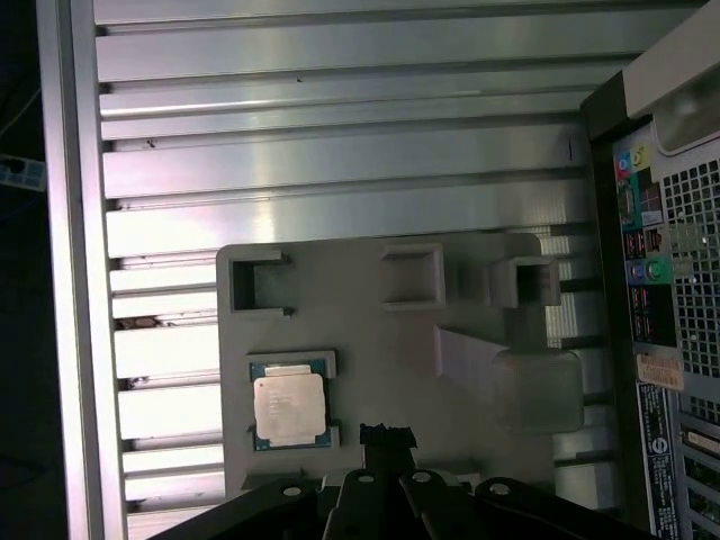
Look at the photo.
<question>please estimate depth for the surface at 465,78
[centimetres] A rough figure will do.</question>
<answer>31</answer>
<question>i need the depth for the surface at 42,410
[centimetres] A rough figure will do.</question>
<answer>106</answer>
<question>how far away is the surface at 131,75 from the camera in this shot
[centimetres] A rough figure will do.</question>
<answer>30</answer>
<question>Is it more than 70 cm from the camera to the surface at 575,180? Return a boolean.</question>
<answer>False</answer>
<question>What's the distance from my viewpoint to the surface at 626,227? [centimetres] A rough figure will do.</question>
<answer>29</answer>
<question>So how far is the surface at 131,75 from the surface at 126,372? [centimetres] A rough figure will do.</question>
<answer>20</answer>
